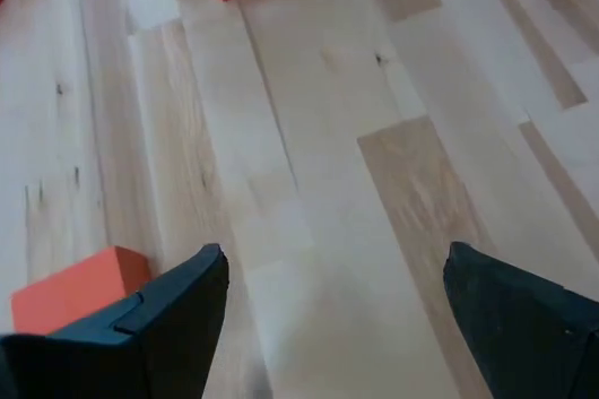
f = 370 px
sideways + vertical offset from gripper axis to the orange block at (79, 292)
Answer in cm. It's 12.1 cm left and 5.0 cm down in the gripper's frame.
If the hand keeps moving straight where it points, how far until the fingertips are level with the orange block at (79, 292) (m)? About 0.058 m along the axis.
